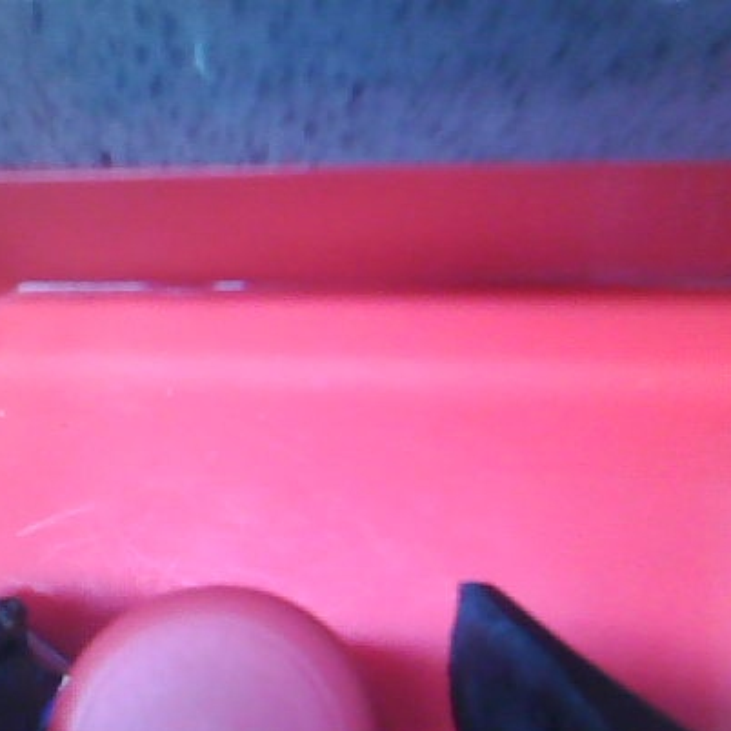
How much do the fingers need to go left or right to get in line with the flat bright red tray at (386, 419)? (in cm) Best guess: 2.9 centimetres right.
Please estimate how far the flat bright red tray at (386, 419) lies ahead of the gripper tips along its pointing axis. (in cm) Approx. 7.9 centimetres.
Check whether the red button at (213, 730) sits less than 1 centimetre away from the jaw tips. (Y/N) N
